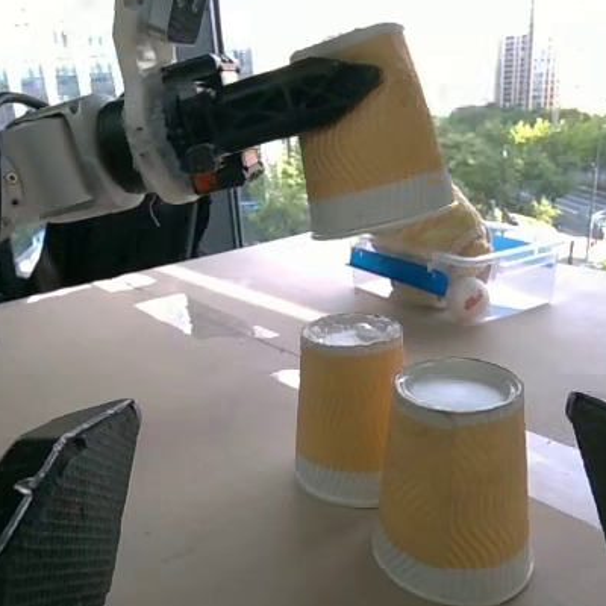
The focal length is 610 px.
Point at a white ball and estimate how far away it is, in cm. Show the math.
Location: (468, 300)
Opposite edges: (468, 278), (468, 320)
Size in the image = 320 - 278 = 42 px
Physical size ≈ 3.8 cm
Depth = focal length · physical size / size in the image = 610 · 3.8 / 42 = 55.2 cm
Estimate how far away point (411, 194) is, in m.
0.29
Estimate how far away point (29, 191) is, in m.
0.32
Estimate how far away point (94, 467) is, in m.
0.08
